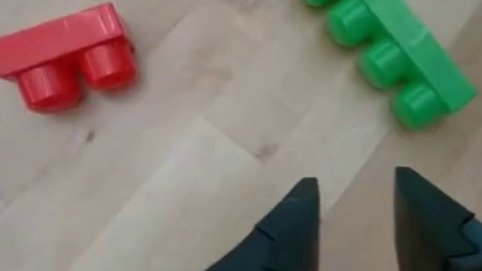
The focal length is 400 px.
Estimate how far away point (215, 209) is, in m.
0.209
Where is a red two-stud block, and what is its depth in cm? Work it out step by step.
Pixel: (38, 57)
Opposite edges: (10, 79), (130, 41)
Size in pixels = sqrt((130 - 10)^2 + (79 - 41)^2) = 126 px
True size ≈ 5.6 cm
Distance from the camera = focal length * true size / size in pixels = 400 * 5.6 / 126 = 17.8 cm
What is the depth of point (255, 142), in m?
0.216
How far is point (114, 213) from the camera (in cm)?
20.1
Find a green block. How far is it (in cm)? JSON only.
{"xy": [407, 60], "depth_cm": 21.3}
